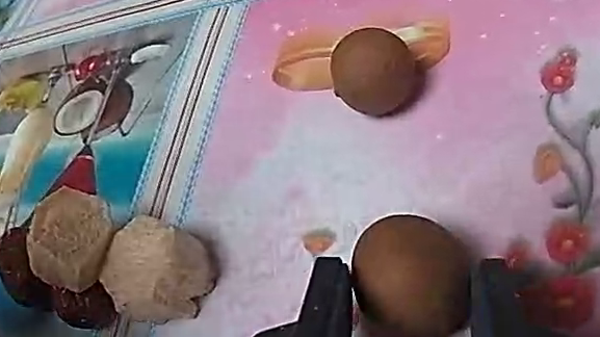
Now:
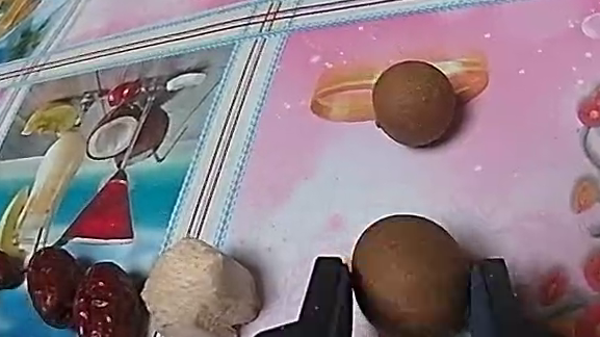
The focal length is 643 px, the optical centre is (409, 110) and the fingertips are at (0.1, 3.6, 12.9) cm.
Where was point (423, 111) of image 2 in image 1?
[382, 78]
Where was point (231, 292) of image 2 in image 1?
[185, 263]
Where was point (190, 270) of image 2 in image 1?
[145, 244]
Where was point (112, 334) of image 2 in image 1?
[78, 312]
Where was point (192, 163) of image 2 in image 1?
[156, 137]
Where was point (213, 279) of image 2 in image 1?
[166, 251]
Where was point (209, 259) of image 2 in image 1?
[161, 232]
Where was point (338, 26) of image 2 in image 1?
out of view
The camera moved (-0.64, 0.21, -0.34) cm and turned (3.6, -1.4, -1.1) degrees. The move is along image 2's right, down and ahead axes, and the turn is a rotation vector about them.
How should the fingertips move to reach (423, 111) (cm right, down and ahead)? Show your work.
In image 1: (382, 78)
Lens distortion: small
Corrected for the turn = (382, 78) rotated by (-3.6, 1.4, 1.1) degrees = (398, 118)
Parallax in x = 398 − 423 = -25 px
Pixels from centre = 398 − 409 = -11 px
Depth = (focal length × move right − pixels from centre × move ahead) / parallax = (643 × (-0.64) − (-11) × (-0.34)) / (-25) = (-411.52 − 3.74) / (-25) = -415.26 / (-25) = 16.6 cm
Right of the camera = (x − centre x) × depth / focal length = (423 − 409) × 16.6 / 643 = 0.4 cm
Down from the camera = (y − centre y) × depth / focal length = (111 − 110) × 16.6 / 643 = 0.0 cm
From the fingertips = (right, down, depth) − fingertips = (0.4, 0.0, 16.6) − (0.1, 3.6, 12.9) = (0.3, -3.6, 3.7) cm
If I closed now, would that point be between the fingertips? no
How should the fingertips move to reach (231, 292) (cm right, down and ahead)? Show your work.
In image 1: (185, 263)
Lens distortion: too large to triangulate
Estimated depth ≈ 14.5 cm
Right of the camera ≈ -4.3 cm
Down from the camera ≈ 4.4 cm
From the fingertips = (right, down, depth) − fingertips = (-4.3, 4.4, 14.5) − (0.1, 3.6, 12.9) = (-4.4, 0.8, 1.6) cm
If I closed now, would that point be between the fingertips? maybe
